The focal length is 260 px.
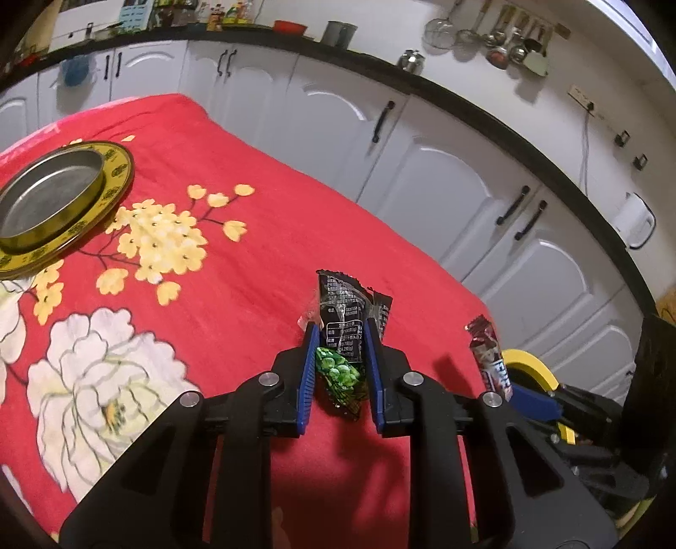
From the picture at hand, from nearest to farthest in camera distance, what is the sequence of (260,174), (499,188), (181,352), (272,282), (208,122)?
1. (181,352)
2. (272,282)
3. (260,174)
4. (208,122)
5. (499,188)

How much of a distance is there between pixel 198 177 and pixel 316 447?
219 mm

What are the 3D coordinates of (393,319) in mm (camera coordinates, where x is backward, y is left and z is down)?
(-180, -40, 36)

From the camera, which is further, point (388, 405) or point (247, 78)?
point (247, 78)

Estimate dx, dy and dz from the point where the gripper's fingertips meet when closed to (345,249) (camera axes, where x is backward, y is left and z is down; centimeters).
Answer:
(-7.6, -0.7, -5.0)

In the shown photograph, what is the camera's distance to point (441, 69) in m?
0.82

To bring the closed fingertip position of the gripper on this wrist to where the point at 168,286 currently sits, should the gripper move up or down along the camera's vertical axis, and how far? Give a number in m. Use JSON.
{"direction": "up", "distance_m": 0.024}

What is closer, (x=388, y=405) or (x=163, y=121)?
(x=388, y=405)

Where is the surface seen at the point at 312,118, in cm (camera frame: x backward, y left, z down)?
(-69.7, 7.6, -45.9)

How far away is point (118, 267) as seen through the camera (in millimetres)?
120

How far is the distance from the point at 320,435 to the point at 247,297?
0.09 m

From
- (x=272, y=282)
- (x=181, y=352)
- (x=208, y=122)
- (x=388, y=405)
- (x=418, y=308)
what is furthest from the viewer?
(x=208, y=122)

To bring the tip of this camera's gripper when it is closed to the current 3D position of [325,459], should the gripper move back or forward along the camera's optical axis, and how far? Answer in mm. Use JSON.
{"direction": "back", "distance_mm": 29}

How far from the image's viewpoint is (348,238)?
216 mm

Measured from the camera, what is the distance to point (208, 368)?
112 millimetres

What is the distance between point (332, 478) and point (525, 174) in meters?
0.65

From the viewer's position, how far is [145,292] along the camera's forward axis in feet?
0.40

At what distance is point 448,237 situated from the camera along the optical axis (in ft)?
2.13

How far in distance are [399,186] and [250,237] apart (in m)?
0.57

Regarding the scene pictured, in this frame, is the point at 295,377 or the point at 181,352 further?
the point at 181,352

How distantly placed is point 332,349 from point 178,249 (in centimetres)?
11.7

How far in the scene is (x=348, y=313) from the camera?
125 mm

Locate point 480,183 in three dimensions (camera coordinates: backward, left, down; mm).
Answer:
(-533, -342, -206)

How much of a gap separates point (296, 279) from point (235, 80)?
103.2 centimetres

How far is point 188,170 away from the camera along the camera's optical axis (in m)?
0.20

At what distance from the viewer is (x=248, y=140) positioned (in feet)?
2.90

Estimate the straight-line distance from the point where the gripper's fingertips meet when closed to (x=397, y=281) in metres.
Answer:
0.09
